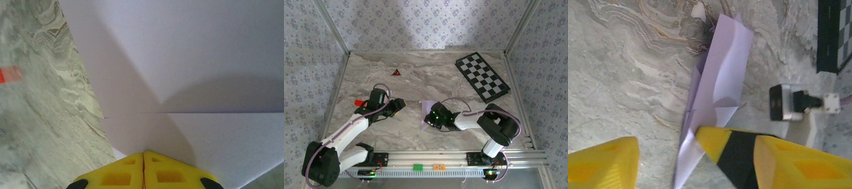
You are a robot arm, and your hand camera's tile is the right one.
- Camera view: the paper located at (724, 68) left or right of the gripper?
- right
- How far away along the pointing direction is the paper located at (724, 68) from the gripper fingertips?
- roughly 16 cm
